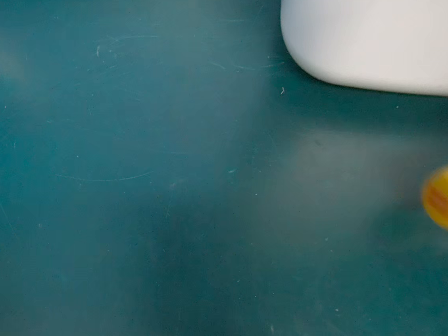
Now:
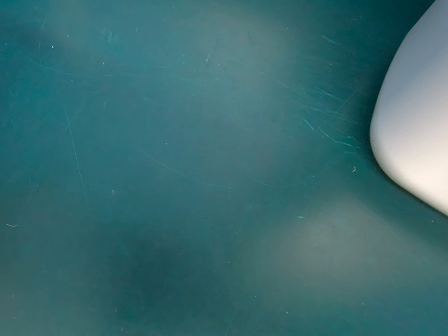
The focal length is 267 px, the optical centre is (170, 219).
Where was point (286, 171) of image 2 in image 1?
[205, 128]
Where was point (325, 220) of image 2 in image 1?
[261, 162]
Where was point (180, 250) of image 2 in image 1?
[114, 256]
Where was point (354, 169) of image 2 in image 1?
[284, 90]
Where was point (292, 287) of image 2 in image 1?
[239, 250]
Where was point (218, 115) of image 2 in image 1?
[121, 103]
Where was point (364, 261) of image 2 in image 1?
[319, 189]
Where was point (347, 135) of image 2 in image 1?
[266, 55]
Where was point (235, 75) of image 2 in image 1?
[129, 53]
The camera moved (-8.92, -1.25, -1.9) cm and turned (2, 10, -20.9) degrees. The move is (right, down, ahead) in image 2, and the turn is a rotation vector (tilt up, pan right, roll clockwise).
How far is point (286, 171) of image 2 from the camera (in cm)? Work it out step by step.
Same point in image 1: (205, 128)
Lens distortion: small, but non-square pixels can throw off triangulation
Depth ~ 23.2 cm
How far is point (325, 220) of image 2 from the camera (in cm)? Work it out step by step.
Same point in image 1: (261, 162)
Lens distortion: small
Corrected for the turn = (261, 162) rotated by (-2, -10, 20.9) degrees = (224, 200)
Shift in x = 224 - 325 = -101 px
Pixels from centre = 224 - 170 = 54 px
Depth = (focal length * move right - pixels from centre * move ahead) / shift = (267 * (-8.92) - 54 * (-1.9)) / (-101) = (-2381.64 - (-102.6)) / (-101) = -2279.04 / (-101) = 22.6 cm
